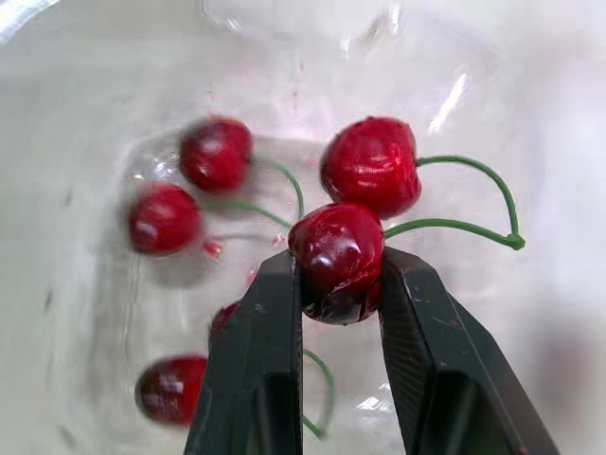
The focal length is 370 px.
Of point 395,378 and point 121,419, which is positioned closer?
point 395,378

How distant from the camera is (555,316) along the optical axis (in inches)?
7.01

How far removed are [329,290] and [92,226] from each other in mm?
119

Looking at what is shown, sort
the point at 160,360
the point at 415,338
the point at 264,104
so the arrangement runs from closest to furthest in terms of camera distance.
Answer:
the point at 415,338 → the point at 160,360 → the point at 264,104

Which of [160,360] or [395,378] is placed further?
[160,360]

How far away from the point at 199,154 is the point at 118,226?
0.158 feet

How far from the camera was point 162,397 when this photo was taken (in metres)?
0.13

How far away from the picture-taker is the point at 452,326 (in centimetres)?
6.5

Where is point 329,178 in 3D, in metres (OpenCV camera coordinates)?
(0.007, -0.014, 0.101)

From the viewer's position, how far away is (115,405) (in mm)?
144

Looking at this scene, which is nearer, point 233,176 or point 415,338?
point 415,338

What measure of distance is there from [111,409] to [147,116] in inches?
4.88

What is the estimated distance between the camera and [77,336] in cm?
14.5

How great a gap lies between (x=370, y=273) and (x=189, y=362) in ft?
0.29

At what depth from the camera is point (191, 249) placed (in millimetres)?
157

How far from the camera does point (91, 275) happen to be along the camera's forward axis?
150 mm

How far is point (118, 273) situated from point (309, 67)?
0.428ft

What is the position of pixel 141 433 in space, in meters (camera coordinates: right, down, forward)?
(-0.063, 0.079, 0.142)

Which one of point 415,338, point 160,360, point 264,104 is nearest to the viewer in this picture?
point 415,338

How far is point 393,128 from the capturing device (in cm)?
9.8

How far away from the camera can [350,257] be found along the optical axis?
83 millimetres

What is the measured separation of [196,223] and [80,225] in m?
0.05

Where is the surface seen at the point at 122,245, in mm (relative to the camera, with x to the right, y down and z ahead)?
(-77, 7, 155)
